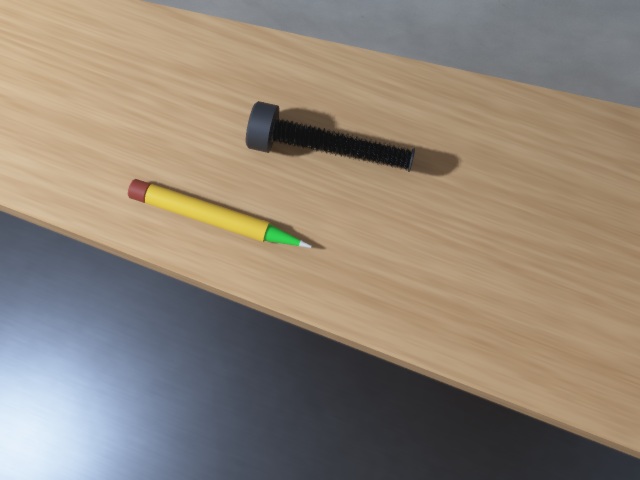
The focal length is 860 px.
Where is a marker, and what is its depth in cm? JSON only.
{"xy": [210, 213], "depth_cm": 52.9}
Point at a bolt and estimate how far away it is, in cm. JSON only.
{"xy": [319, 139], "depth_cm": 53.4}
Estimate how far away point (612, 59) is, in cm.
51.0
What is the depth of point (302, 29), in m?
0.565
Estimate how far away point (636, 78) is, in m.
0.524
